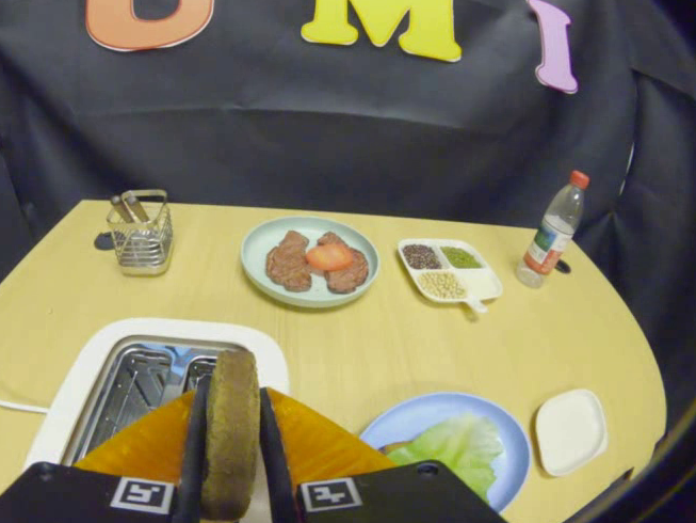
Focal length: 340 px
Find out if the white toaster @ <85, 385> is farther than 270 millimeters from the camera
nope
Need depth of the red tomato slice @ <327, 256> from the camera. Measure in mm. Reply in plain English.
496 millimeters, roughly.
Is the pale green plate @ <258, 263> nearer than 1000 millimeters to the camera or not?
yep
